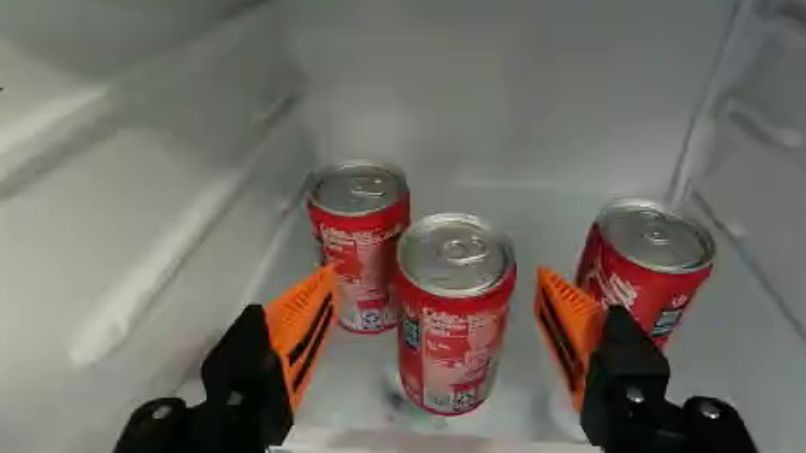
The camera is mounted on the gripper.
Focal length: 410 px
Q1. Does nudging the separate can @ (457, 267) on its right side, as the camera sees it, move it farther or closer, relative to the red drink can @ (648, 255)?
A1. Farther.

Q2. Suppose a hand passes sideways just in front of the lens, blocking the red drink can @ (648, 255) earlier than the separate can @ (457, 267). From which side, left or right, did it enter?
A2. Right.

